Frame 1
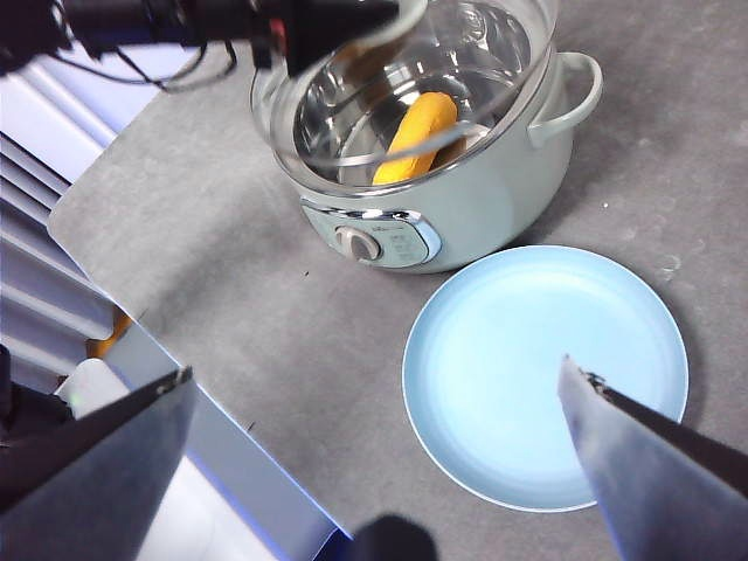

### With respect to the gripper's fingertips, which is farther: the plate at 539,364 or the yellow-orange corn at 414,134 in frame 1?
The yellow-orange corn

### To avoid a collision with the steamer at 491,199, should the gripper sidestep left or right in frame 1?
Left

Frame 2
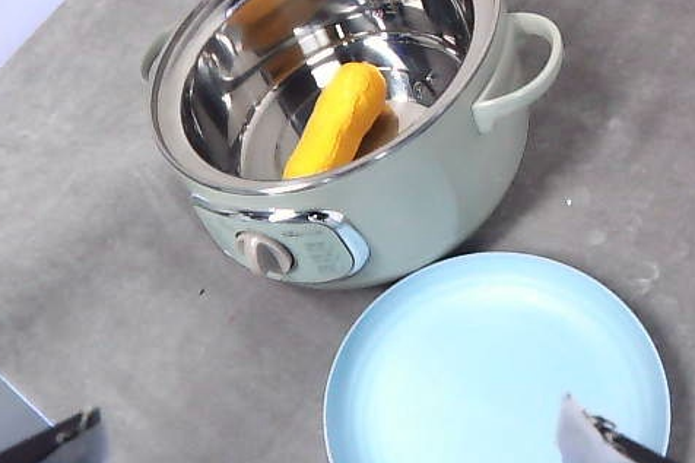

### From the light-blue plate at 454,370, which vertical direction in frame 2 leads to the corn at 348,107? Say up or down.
Up

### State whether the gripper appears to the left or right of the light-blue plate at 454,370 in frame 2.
Left

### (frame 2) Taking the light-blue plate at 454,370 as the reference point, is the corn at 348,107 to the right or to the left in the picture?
Left

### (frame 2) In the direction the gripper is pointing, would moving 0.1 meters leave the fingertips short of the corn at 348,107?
Yes

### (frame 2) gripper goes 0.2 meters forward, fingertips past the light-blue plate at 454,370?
No

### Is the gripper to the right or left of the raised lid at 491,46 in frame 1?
Left

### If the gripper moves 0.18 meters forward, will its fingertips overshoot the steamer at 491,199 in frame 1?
No

